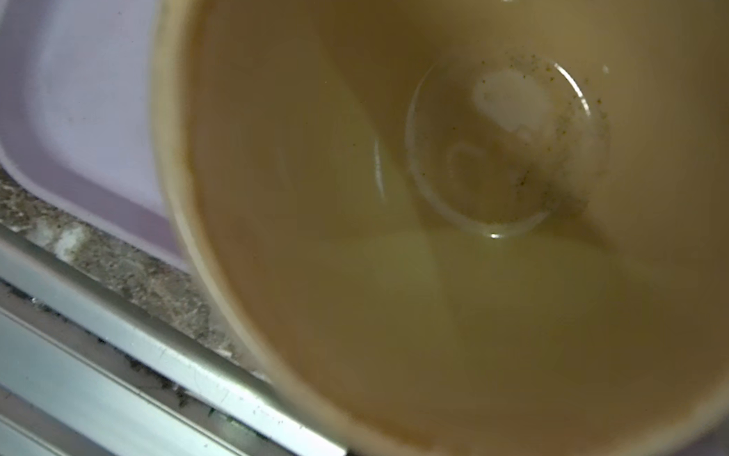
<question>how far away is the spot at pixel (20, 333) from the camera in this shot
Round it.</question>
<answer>8 inches from the camera.</answer>
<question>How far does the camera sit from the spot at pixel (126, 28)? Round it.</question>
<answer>I'd say 6 inches.</answer>
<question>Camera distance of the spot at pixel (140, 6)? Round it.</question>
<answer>About 6 inches from the camera.</answer>
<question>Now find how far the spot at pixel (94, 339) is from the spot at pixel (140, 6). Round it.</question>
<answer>roughly 4 inches</answer>
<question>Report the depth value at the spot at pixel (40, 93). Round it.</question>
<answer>7 inches.</answer>
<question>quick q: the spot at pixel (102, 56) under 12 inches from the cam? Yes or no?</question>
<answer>Yes</answer>
